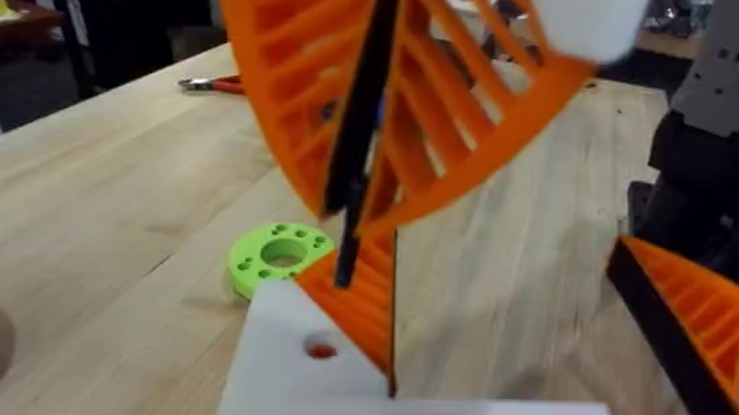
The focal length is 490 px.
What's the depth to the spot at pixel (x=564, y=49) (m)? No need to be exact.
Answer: approximately 0.10 m
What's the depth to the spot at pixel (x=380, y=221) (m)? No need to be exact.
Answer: approximately 0.13 m
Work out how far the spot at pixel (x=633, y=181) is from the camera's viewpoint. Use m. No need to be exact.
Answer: approximately 0.55 m
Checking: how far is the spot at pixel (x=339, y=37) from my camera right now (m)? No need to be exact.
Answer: approximately 0.12 m
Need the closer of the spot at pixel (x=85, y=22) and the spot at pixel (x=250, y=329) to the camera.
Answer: the spot at pixel (x=250, y=329)
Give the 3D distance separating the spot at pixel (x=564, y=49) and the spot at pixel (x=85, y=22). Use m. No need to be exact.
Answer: approximately 2.55 m
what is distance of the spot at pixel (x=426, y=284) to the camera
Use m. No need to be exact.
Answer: approximately 0.41 m
